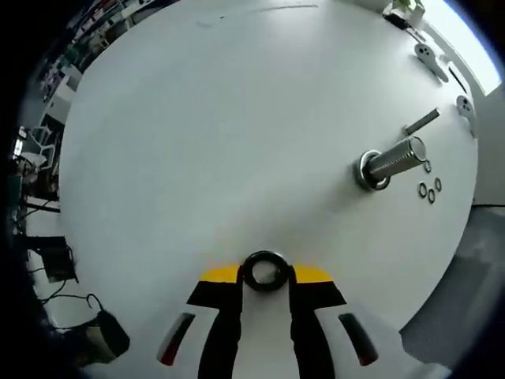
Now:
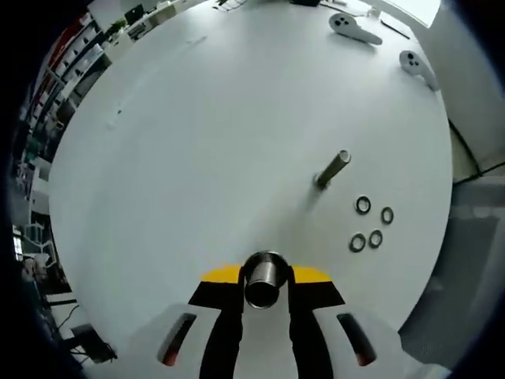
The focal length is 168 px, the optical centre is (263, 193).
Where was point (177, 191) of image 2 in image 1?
[293, 82]
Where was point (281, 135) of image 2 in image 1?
[382, 92]
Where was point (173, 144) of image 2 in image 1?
[292, 53]
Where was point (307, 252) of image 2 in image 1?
[393, 177]
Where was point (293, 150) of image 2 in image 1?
[389, 105]
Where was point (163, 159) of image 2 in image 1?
[280, 58]
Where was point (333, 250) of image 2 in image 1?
[407, 187]
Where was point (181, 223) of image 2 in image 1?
[290, 104]
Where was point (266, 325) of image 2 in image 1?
[343, 244]
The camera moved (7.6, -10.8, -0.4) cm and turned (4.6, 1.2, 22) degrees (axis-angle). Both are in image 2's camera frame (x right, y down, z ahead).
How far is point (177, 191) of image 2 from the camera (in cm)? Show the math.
Same point in image 1: (293, 82)
Lens distortion: too large to triangulate
Depth: about 16.4 cm
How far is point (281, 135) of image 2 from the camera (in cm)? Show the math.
Same point in image 1: (382, 92)
Lens distortion: too large to triangulate
Depth: about 16.9 cm
